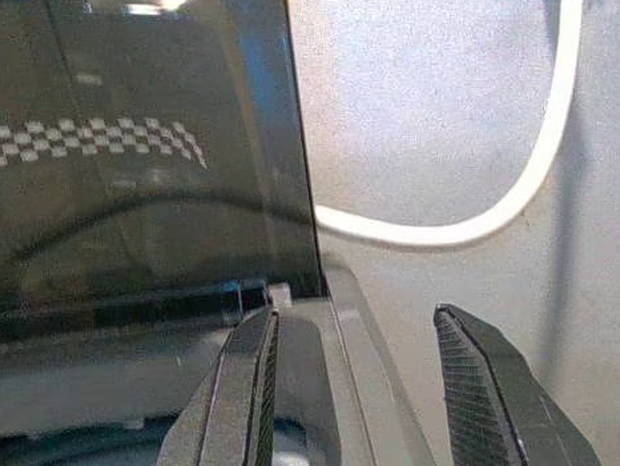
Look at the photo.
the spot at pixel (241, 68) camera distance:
39 centimetres
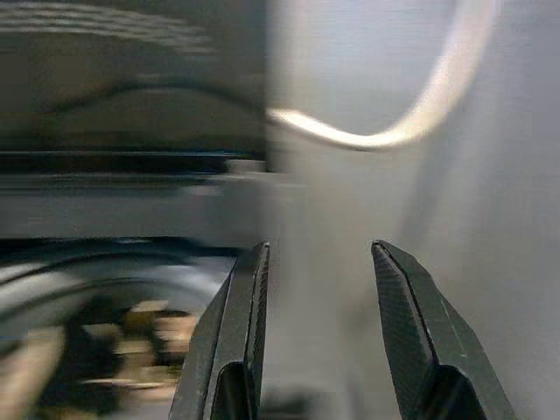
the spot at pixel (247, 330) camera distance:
7 centimetres
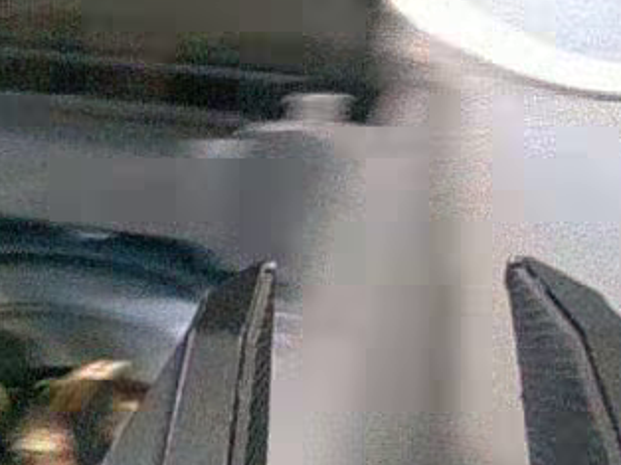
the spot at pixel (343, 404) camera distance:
21 centimetres
